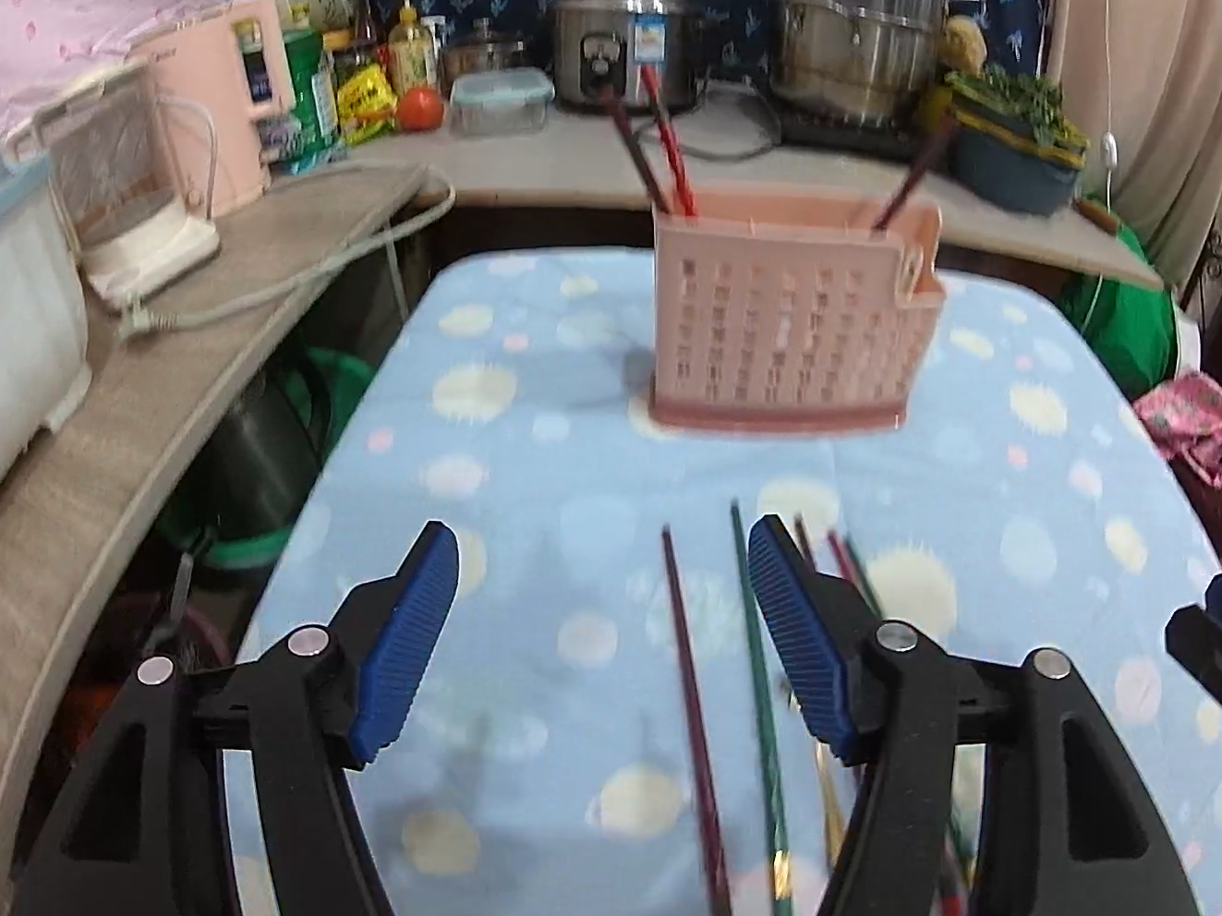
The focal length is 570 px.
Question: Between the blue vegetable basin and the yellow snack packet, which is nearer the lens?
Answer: The blue vegetable basin.

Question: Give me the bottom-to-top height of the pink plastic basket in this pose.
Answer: Roughly 14 centimeters.

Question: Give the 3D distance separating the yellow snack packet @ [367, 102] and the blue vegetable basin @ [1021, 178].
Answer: Roughly 102 centimeters.

